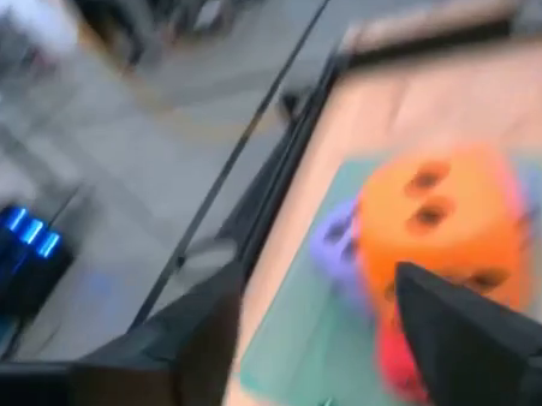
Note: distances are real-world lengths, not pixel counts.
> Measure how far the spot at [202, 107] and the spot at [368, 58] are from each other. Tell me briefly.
Around 253 centimetres, point to point.
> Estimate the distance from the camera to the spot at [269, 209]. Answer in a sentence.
I'd say 49 centimetres.
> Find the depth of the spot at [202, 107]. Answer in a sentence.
Its depth is about 303 centimetres.
